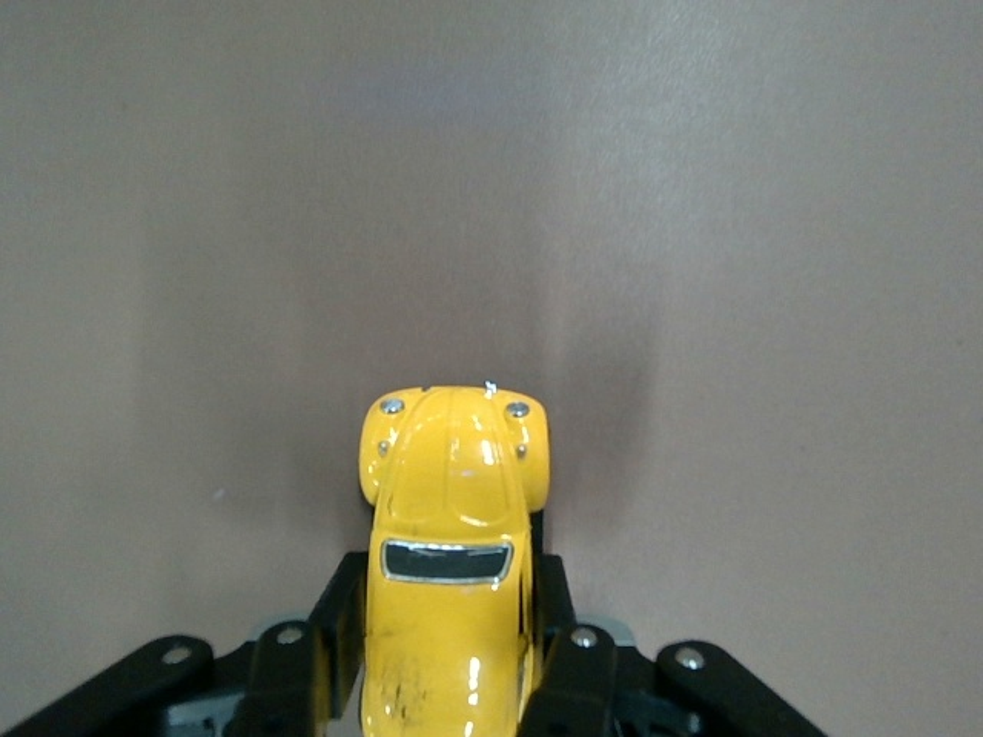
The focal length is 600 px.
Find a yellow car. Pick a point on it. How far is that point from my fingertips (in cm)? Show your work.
Where the fingertips would meet: pixel (456, 587), depth: about 16.4 cm
Yellow car: pixel (452, 456), depth: about 13.0 cm
Ahead = object depth - fingertip depth = 13.0 - 16.4 = -3.4 cm
Right of the fingertips: about 0.1 cm
Down from the fingertips: about -4.1 cm
Total distance = sqrt(ahead^2 + right^2 + down^2) = sqrt((-3.4)^2 + 0.1^2 + (-4.1)^2) = 5.3 cm
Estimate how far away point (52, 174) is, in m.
0.160
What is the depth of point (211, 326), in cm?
16.1
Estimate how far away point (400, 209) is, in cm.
15.9
